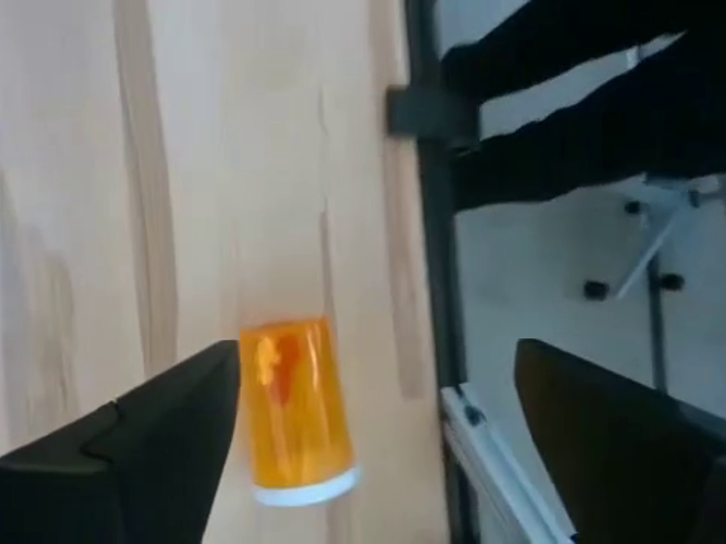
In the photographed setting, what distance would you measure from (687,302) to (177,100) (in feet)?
5.975

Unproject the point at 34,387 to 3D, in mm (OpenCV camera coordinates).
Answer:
(-126, 44, 180)

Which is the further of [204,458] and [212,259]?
[212,259]

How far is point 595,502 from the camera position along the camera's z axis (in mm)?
81

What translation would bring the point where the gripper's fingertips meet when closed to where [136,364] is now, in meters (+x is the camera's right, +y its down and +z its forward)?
(-0.099, 0.018, 0.088)

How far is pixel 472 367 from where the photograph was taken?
0.282 meters

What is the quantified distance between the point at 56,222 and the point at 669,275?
1.780 meters

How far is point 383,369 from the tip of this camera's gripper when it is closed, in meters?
0.147

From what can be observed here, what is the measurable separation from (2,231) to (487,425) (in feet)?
0.796

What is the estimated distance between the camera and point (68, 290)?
0.188 metres

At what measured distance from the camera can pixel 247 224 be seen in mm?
223

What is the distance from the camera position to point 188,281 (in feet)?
0.688

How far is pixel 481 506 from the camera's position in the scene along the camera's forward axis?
275mm

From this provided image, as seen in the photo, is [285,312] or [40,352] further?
[285,312]

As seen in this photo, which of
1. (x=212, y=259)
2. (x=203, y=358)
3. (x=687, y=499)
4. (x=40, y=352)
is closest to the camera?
(x=687, y=499)

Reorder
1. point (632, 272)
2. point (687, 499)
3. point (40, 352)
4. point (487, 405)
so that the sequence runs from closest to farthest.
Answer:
1. point (687, 499)
2. point (40, 352)
3. point (487, 405)
4. point (632, 272)

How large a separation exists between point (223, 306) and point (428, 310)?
0.112 meters

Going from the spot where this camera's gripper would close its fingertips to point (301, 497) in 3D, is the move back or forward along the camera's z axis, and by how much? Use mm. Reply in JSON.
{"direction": "forward", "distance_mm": 77}

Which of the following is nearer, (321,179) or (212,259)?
(212,259)

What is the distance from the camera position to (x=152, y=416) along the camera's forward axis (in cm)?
6.7

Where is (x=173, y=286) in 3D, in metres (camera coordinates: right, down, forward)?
(-0.082, 0.006, 0.206)

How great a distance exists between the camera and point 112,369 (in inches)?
7.62

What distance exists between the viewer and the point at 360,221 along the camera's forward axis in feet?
0.824

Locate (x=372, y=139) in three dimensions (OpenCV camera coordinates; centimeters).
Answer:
(0.5, -6.9, 25.6)

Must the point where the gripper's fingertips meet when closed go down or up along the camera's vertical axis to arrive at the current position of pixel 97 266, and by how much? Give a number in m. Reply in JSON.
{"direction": "up", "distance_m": 0.022}

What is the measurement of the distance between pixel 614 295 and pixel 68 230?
5.093ft

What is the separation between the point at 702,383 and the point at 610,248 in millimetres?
603
